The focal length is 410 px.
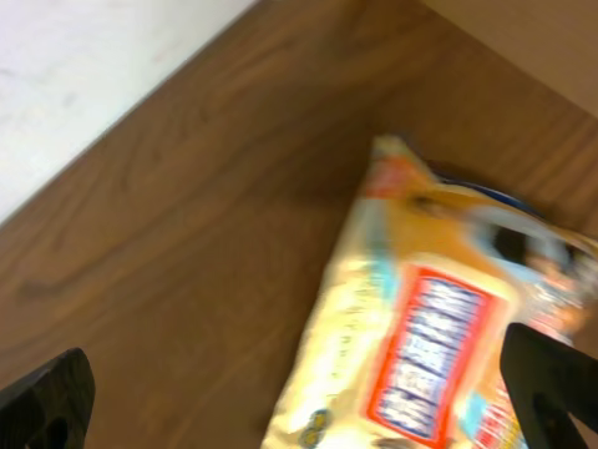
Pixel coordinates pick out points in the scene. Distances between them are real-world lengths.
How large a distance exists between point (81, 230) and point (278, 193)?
0.16 m

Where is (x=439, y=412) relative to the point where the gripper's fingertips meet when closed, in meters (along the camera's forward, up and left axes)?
(0.094, -0.052, -0.069)

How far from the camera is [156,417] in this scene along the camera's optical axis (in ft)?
0.86

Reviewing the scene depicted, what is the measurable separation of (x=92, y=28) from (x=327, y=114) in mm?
192

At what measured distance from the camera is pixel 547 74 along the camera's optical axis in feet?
0.89

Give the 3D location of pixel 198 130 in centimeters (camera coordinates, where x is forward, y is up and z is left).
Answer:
(31.8, 7.5, 8.0)

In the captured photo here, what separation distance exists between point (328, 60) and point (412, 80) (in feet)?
0.22

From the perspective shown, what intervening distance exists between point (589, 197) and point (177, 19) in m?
0.33

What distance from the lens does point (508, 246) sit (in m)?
0.21

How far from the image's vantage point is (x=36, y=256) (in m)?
0.32

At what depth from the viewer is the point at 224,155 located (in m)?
0.31

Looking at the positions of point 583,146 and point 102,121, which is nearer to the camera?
point 583,146

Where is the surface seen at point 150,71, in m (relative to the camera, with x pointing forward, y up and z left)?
(0.342, 0.131, 0.128)

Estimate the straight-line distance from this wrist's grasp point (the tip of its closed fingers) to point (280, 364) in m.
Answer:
0.17

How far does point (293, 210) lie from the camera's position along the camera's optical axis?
0.28 m

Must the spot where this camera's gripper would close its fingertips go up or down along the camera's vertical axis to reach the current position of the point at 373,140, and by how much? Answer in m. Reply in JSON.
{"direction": "up", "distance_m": 0.093}

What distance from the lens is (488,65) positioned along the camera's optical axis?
28.1 centimetres

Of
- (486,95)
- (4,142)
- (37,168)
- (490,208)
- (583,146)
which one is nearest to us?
(490,208)

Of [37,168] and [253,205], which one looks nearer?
[253,205]

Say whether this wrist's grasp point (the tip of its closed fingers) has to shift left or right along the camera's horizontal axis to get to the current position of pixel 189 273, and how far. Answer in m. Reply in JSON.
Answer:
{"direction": "left", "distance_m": 0.074}

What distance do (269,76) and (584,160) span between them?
22.3 centimetres

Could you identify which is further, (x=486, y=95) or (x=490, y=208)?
(x=486, y=95)

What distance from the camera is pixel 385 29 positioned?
30.7 centimetres

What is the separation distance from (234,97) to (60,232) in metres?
0.18

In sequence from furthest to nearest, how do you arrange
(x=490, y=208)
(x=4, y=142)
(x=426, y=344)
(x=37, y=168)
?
(x=37, y=168) → (x=4, y=142) → (x=490, y=208) → (x=426, y=344)

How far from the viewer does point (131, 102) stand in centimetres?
34.6

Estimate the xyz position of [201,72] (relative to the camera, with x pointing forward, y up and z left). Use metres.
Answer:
(0.334, 0.127, 0.082)
